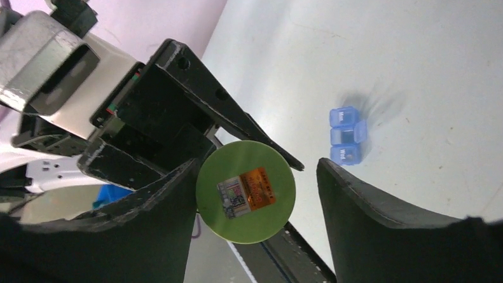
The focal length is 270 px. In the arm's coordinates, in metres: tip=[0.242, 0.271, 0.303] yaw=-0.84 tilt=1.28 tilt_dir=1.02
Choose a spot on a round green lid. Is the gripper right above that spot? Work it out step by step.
Round green lid: pixel (246, 191)
Spot straight below the gripper: (415, 189)
Error right in the image: about 0.007 m, after correcting for the viewing angle (in raw pixels, the point is left of the landing spot)
Error up in the image: about -0.016 m
Image right, in the arm's axes = (cos(yaw), sin(yaw)) = (cos(-0.84), sin(-0.84)) = (0.667, -0.745)
Image up, in the arm's axes = (-sin(yaw), cos(yaw)) = (0.745, 0.667)
Move = error right * image right + error up * image up = 0.007 * (0.667, -0.745) + (-0.016) * (0.745, 0.667) = (-0.007, -0.016) m
New position = tip + move = (0.242, 0.271) + (-0.007, -0.016) = (0.235, 0.255) m
Length of the move = sqrt((-0.007)^2 + (-0.016)^2) = 0.017 m
Lined up (within 0.02 m)? 0.017 < 0.02, so yes
